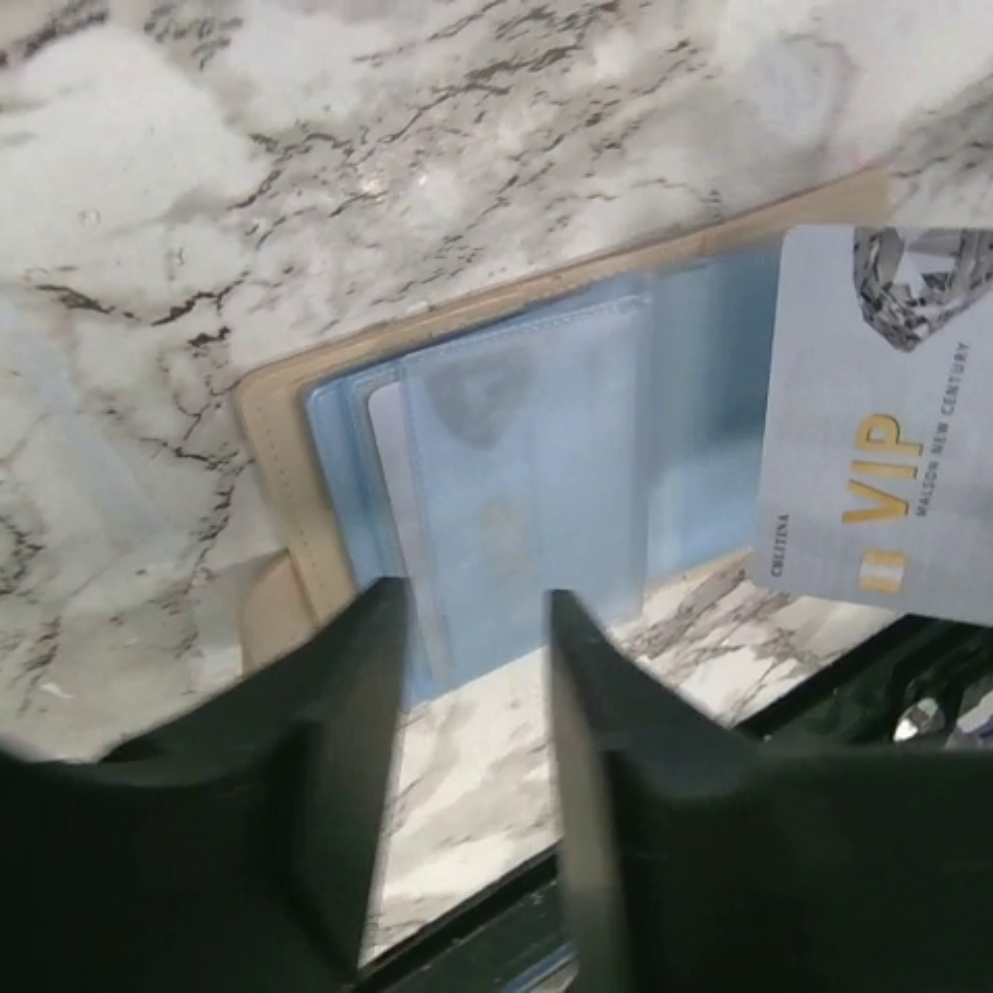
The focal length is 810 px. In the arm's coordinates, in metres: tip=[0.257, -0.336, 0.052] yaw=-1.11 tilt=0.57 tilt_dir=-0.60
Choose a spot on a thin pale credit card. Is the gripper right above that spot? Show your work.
Thin pale credit card: pixel (942, 352)
Where the gripper would land: (406, 527)
Gap right in the image ≈ 0.084 m
Gap up in the image ≈ 0.041 m
Image right, in the arm's axes = (cos(yaw), sin(yaw)) = (cos(-1.11), sin(-1.11)) = (0.445, -0.896)
Image up, in the arm's axes = (-sin(yaw), cos(yaw)) = (0.896, 0.445)
Move = gap right × image right + gap up × image up = 0.084 × (0.445, -0.896) + 0.041 × (0.896, 0.445) = (0.074, -0.057) m
Target = tip + move = (0.257, -0.336) + (0.074, -0.057) = (0.331, -0.393) m
Distance to move = √(0.074² + (-0.057)²) = 0.093 m
Lined up (within 0.02 m)? 0.093 ≥ 0.02, so no
